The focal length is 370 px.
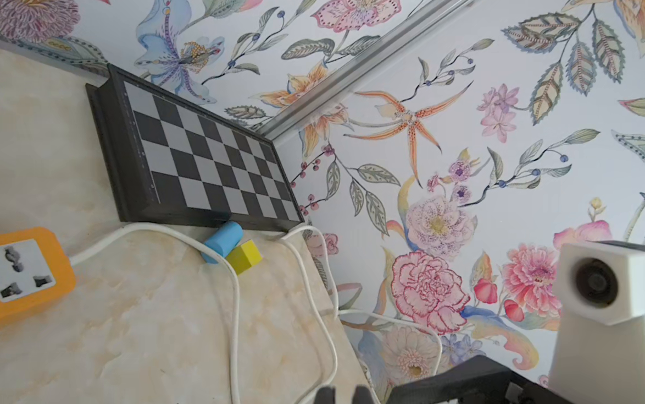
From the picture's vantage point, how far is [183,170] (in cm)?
42.9

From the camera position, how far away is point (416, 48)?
71.2cm

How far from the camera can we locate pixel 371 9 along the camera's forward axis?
0.613 metres

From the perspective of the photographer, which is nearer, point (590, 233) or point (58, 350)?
point (58, 350)

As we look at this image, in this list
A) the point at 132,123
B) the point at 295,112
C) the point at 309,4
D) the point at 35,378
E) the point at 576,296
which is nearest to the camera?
the point at 576,296

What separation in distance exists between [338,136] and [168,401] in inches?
21.85

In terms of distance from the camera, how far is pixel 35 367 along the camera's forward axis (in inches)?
10.14

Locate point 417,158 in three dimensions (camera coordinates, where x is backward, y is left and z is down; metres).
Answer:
(-0.706, -0.186, -0.079)

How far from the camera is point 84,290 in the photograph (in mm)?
309

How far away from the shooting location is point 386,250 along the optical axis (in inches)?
28.54

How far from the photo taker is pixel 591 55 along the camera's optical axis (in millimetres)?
598

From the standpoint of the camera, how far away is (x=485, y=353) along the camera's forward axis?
0.652m

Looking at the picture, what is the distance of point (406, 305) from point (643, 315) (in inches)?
22.86

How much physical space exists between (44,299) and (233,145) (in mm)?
340

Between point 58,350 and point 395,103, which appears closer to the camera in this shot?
point 58,350

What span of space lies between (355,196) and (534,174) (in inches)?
13.03

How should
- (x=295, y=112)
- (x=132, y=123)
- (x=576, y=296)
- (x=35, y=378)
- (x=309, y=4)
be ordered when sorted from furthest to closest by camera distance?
(x=295, y=112) → (x=309, y=4) → (x=132, y=123) → (x=35, y=378) → (x=576, y=296)

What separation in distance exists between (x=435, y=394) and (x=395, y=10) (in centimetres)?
63.3

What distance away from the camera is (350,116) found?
0.760 metres

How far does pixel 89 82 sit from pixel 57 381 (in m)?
0.297

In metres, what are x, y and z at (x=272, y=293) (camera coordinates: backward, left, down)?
(-0.528, 0.069, 0.120)

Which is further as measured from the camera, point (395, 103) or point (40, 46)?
point (395, 103)

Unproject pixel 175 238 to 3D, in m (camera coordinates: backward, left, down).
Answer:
(-0.422, 0.162, 0.037)
